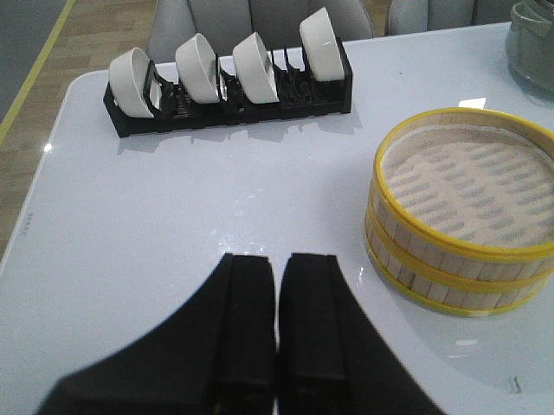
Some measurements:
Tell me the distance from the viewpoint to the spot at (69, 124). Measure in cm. 76.1 centimeters.
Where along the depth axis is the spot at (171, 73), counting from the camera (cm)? 83.1 centimeters.
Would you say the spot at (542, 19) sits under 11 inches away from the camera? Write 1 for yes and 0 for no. 0
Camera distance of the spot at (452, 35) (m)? 0.874 meters.
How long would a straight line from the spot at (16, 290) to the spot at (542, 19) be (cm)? 84.2 centimeters.
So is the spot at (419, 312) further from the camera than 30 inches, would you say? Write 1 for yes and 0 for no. 0
